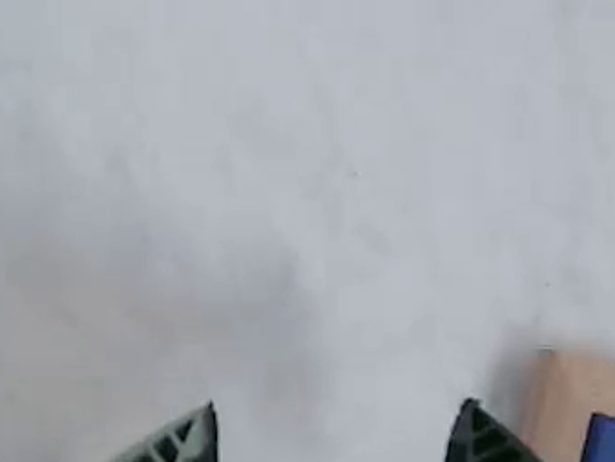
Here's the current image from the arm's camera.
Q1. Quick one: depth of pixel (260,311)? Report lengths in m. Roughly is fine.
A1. Around 0.15 m.

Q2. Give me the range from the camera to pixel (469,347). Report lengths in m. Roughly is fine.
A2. Pixel (469,347) sits about 0.15 m away.

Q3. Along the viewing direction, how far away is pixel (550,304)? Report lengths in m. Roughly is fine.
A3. About 0.15 m from the camera.

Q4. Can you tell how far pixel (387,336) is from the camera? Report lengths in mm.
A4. Roughly 149 mm.

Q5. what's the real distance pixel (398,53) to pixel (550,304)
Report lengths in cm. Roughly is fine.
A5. Estimated: 5 cm.

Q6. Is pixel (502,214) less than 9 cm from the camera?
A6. no

